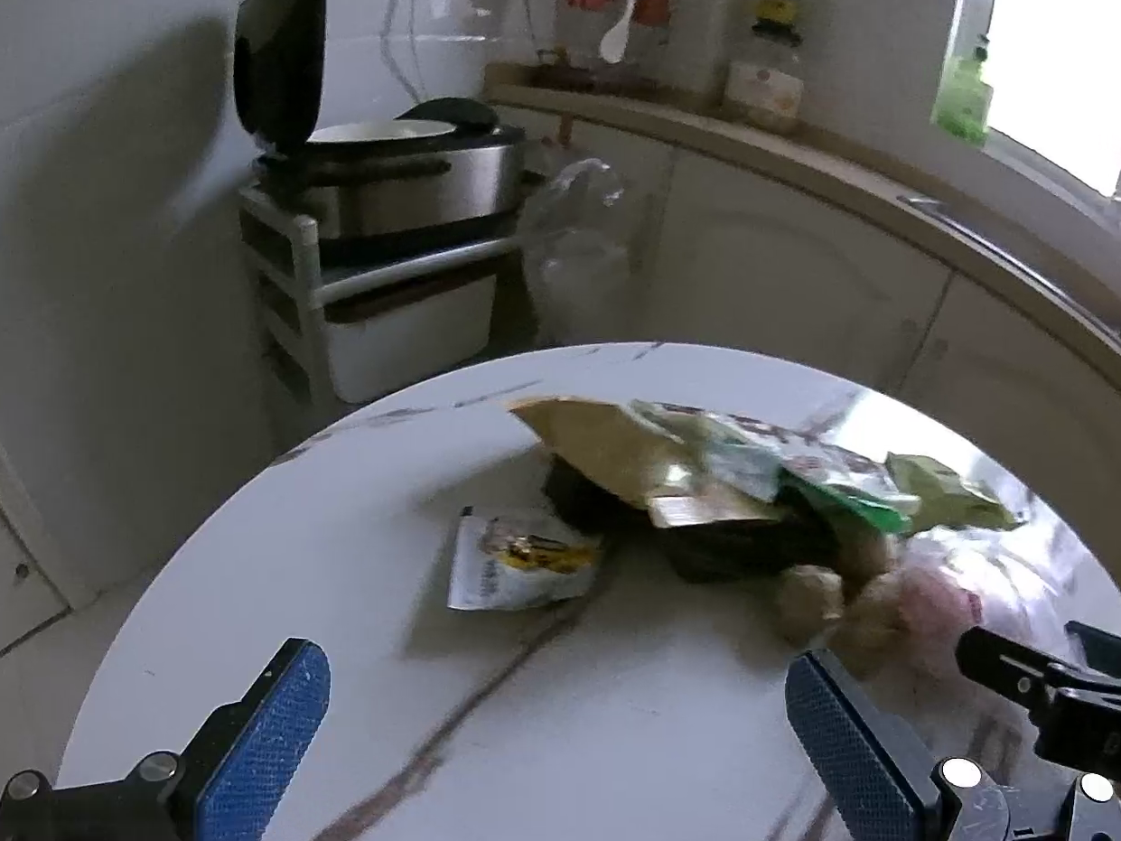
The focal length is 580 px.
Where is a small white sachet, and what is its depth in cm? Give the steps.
Pixel: (517, 561)
Edge pixels: (450, 559), (599, 561)
Size in pixels = √((599 - 450)² + (561 - 559)²) = 149 px
True size ≈ 5.8 cm
Depth = focal length × true size / size in pixels = 580 × 5.8 / 149 = 22.6 cm
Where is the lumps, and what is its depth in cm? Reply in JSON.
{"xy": [815, 593], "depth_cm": 20.7}
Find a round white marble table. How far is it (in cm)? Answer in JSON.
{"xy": [462, 809], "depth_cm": 16.0}
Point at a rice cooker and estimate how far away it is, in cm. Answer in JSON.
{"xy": [390, 177], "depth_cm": 63.6}
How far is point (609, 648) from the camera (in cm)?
20.9
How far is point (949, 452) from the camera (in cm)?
33.5
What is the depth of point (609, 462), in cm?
21.9
